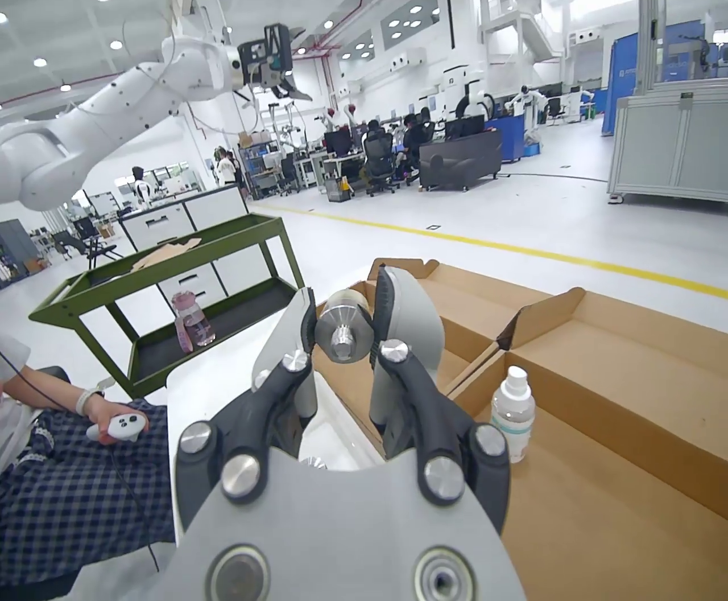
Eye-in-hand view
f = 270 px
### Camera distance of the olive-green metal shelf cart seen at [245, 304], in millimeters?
1217 mm from the camera.

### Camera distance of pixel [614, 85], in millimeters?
4819 mm from the camera.

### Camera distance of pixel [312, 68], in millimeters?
6793 mm from the camera.

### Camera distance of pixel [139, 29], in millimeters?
4343 mm from the camera.

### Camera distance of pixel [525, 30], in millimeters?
5326 mm from the camera.

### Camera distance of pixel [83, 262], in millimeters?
3857 mm from the camera.

